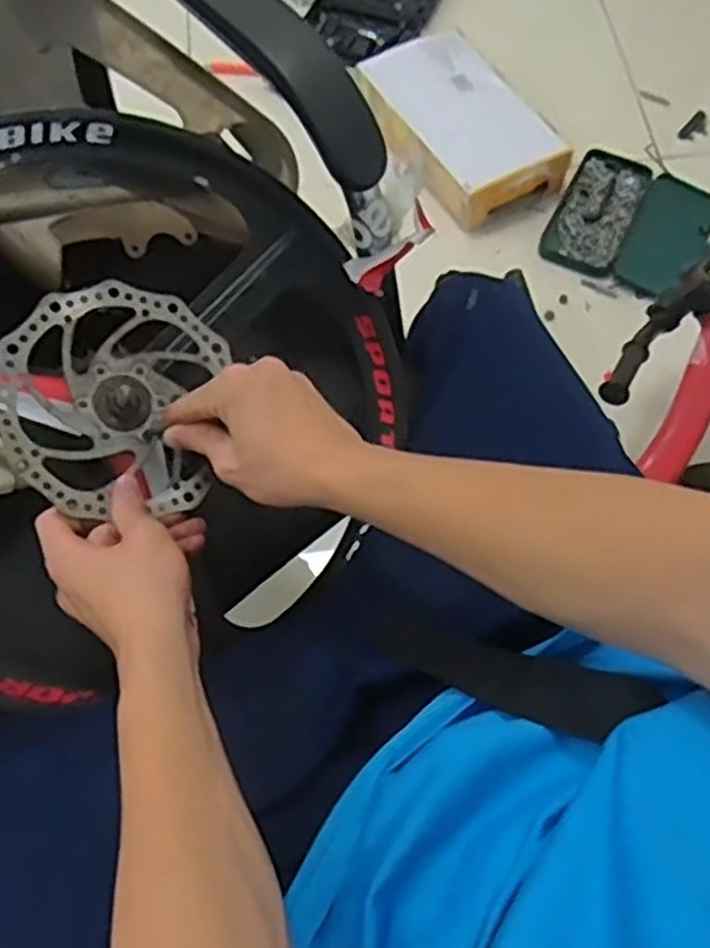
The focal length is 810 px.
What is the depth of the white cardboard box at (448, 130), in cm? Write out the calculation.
Edges: (388, 49), (524, 197)
True size ~ 33.6 cm
Size in pixels = sqrt((524 - 388)**2 + (197 - 49)**2) = 201 px
Distance = focal length * true size / size in pixels = 810 * 33.6 / 201 = 135.4 cm
